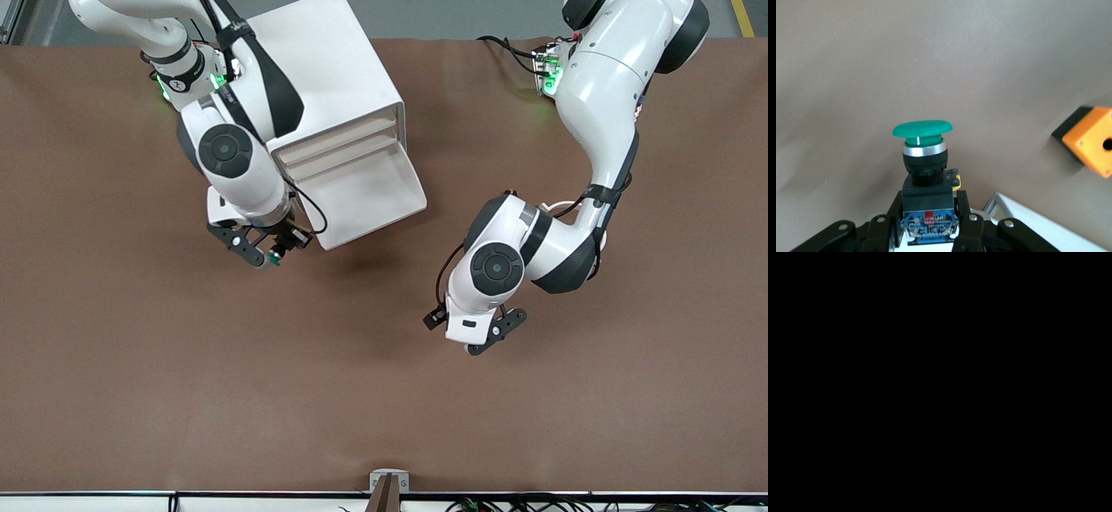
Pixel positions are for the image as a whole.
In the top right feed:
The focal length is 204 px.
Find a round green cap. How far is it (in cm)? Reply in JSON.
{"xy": [922, 129], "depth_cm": 12.3}
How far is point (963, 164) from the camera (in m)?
0.353
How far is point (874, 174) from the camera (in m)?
0.350
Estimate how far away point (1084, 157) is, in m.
0.296
